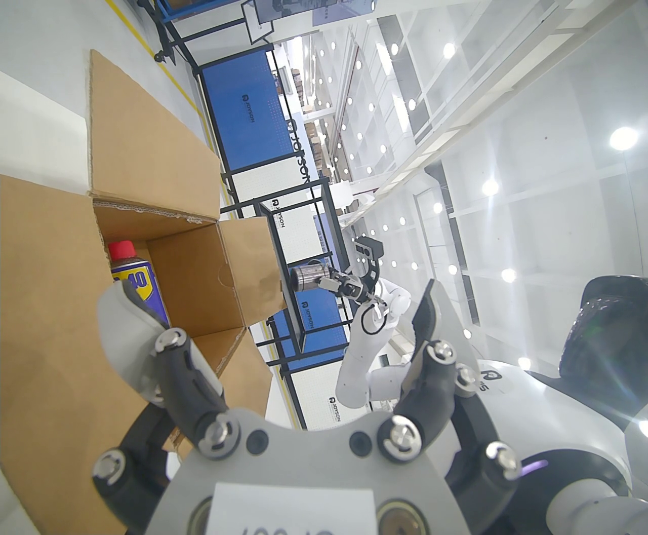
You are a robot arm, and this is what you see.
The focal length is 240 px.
Depth-wise, which is further back, point (233, 61) or point (557, 299)? Use a full sentence. Of the two, point (233, 61) and point (557, 299), the farther is point (557, 299).
Straight-line distance, point (233, 61) to point (200, 177)? (in m) Use a full sentence. Point (200, 177) lies at a distance from point (233, 61) of about 3.68 m.
Point (103, 233) — depth? (in m) Use a full sentence. The camera's distance to point (103, 233) comes out to 0.31 m.
how far point (477, 95) from point (318, 222)
(in m) Use a full sentence. distance from point (477, 95) to point (318, 222) is roughly 3.50 m
Please report the distance between the lens and point (318, 222). (in m) Use a full sentence. From the look of it, point (318, 222) is 3.25 m from the camera.
How far away does point (465, 189) sit from the point where this was shot? (in m) Use a full sentence. The estimated depth of point (465, 189) from the camera is 4.73 m.
I need the depth offset of point (477, 95) relative to point (200, 177), please. (in m) Use a full sentence. The front-to-back separation from point (200, 177) back to point (477, 95) is 3.38 m.
